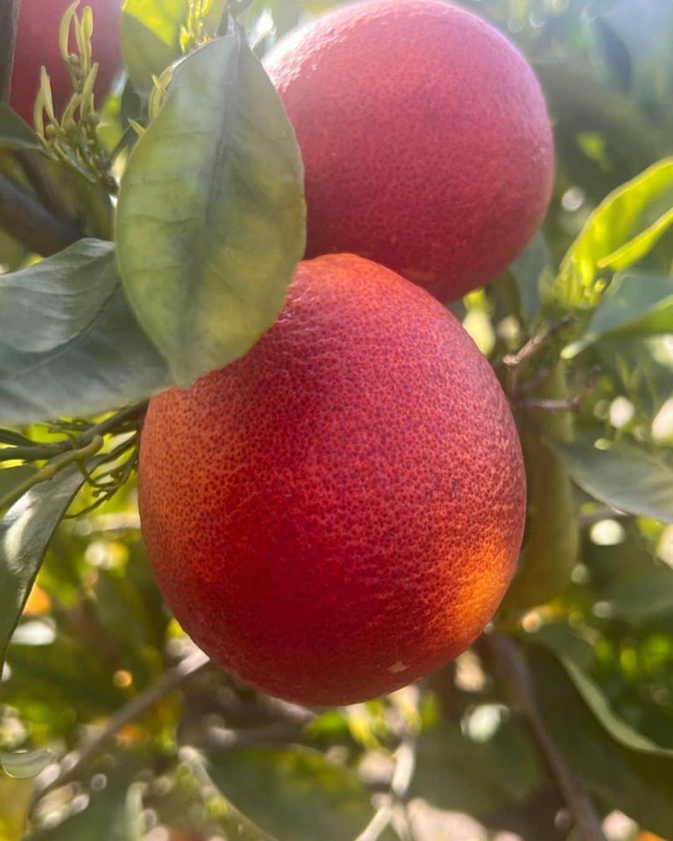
- Distance from the sunlit leaf seen at column 213, row 211 to the thin twig seen at column 130, row 715?
- About 8.1 in
- How much does the sunlit leaf seen at column 213, row 211 measure along its longest side?
- About 2.2 in
- Set the gripper width for the sunlit leaf seen at column 213, row 211: how wide is it?
- About 1.1 in
- Would the partially visible fruit seen at column 338, row 490 go between two walls 4 in apart? True or false?
- True
- From where the camera stands, is the sunlit leaf seen at column 213, row 211 or the thin twig seen at column 130, row 715 closer?
- The sunlit leaf
